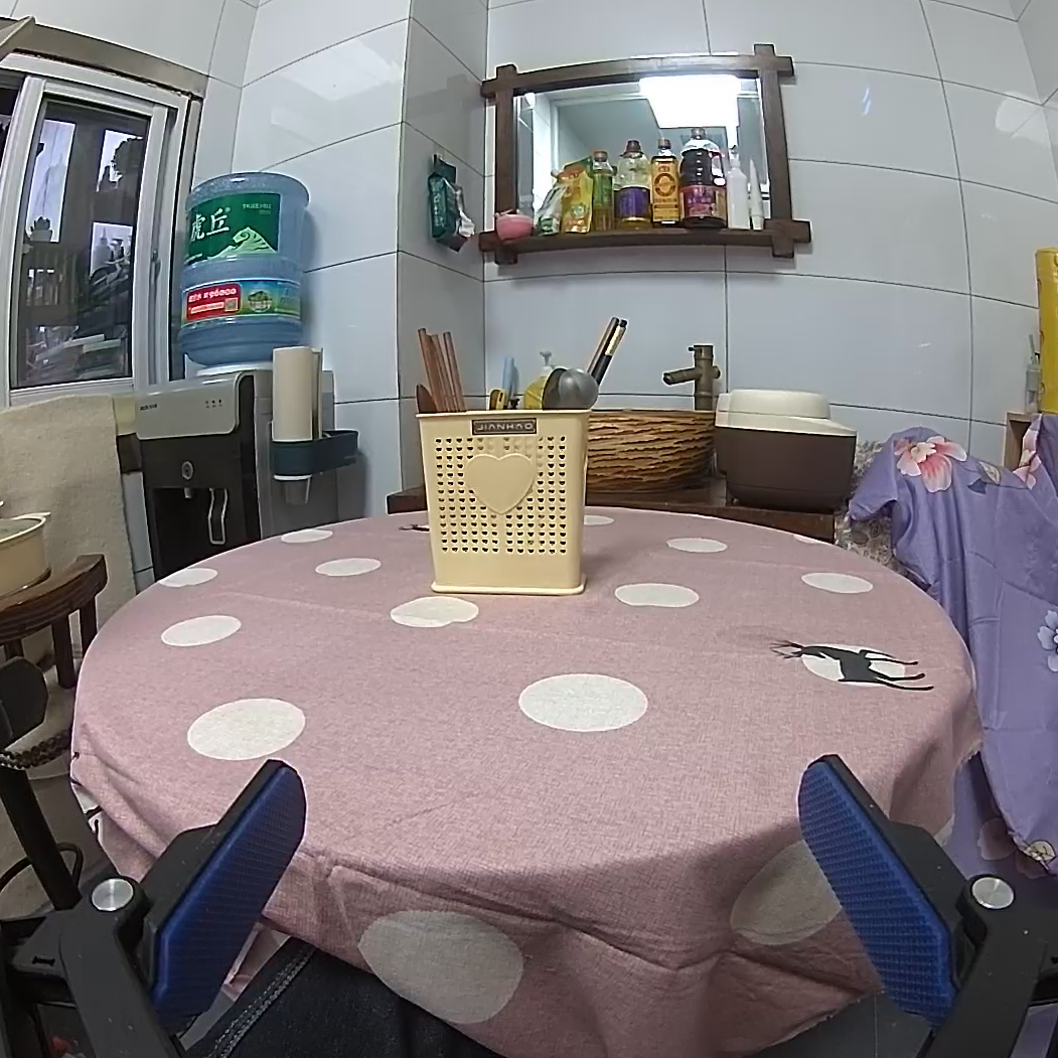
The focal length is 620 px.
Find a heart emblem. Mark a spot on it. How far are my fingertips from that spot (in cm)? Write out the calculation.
Where the fingertips would meet: at (556, 757), depth ~ 12.9 cm
Heart emblem: at (501, 479), depth ~ 50.5 cm
Forward = object depth - fingertip depth = 50.5 - 12.9 = 37.6 cm
Right of the fingertips ~ -4.2 cm
Down from the fingertips ~ -12.5 cm
Total distance = sqrt(forward**2 + right**2 + down**2) = sqrt(37.6**2 + (-4.2)**2 + (-12.5)**2) = 39.8 cm
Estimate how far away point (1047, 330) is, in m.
0.878
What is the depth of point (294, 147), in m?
1.054
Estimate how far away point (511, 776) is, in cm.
27.2
